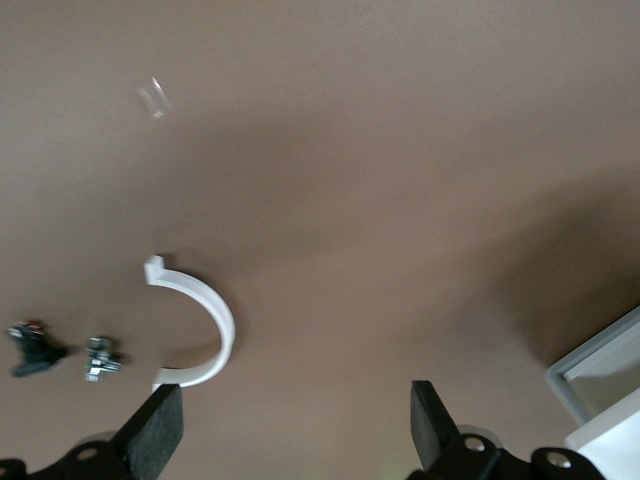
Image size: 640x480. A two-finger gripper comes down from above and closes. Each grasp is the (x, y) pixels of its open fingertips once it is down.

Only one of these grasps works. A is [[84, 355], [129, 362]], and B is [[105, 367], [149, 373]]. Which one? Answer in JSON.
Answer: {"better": "A", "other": "finger_hits_object"}

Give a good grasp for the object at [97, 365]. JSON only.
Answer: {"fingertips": [[83, 356], [129, 363]]}

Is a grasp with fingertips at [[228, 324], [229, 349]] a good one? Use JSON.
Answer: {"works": false, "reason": "too_narrow"}

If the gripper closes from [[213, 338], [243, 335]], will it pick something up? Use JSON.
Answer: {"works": true}

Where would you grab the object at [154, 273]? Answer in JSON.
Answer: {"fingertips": [[214, 327], [242, 330]]}

